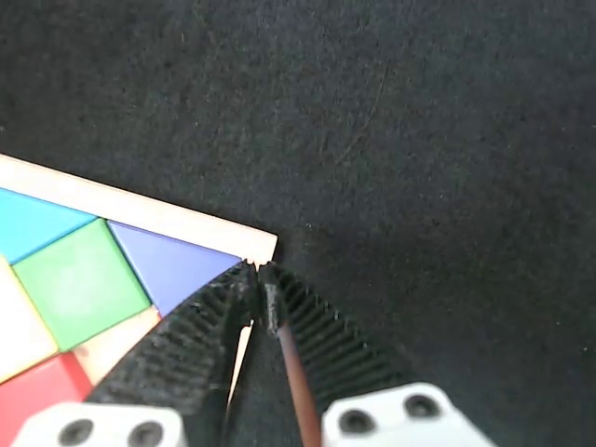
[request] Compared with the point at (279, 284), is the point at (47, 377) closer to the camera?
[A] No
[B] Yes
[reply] [A] No
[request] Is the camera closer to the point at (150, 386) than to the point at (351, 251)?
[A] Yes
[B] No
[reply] [A] Yes
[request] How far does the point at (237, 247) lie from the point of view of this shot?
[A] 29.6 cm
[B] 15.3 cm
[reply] [B] 15.3 cm
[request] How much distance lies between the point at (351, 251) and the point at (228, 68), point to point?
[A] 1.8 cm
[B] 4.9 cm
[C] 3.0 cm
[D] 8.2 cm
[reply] [D] 8.2 cm
